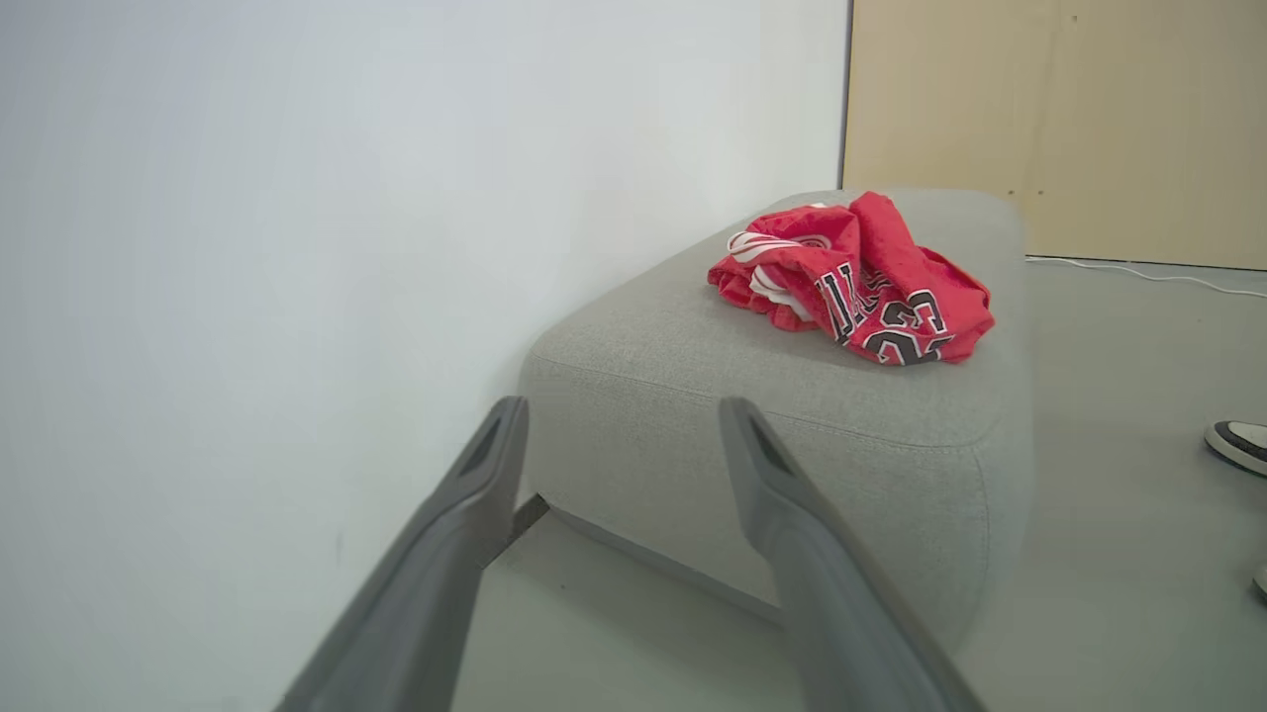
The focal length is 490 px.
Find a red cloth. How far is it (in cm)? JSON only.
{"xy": [825, 268], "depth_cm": 42.6}
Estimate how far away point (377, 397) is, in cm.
52.0
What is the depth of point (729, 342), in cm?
49.3
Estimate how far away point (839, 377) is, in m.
0.421
